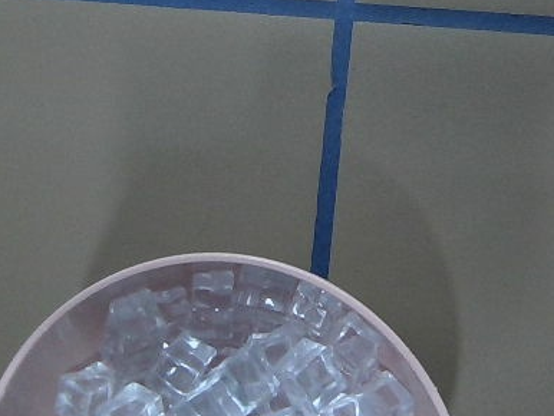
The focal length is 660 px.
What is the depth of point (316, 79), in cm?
36.4
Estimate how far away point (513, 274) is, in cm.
35.0
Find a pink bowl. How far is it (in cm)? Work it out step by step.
Position in the image: (208, 261)
Edge pixels: (10, 363), (419, 363)
Apparent size = 419 − 10 = 409 px
Actual size ≈ 16.6 cm
Depth = focal length × actual size ÷ apparent size = 660 × 16.6 ÷ 409 = 26.8 cm
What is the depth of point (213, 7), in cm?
37.2
